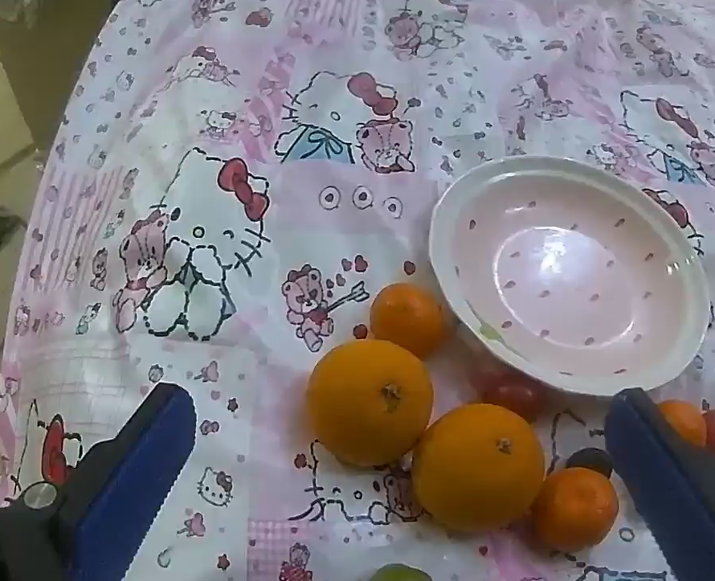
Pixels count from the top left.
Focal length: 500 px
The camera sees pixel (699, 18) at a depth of 575 millimetres.
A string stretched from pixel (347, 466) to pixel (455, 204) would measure 190 millimetres.
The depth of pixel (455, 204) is 332 millimetres.
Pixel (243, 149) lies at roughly 338 millimetres from the camera.
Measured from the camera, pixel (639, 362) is 270 millimetres away.
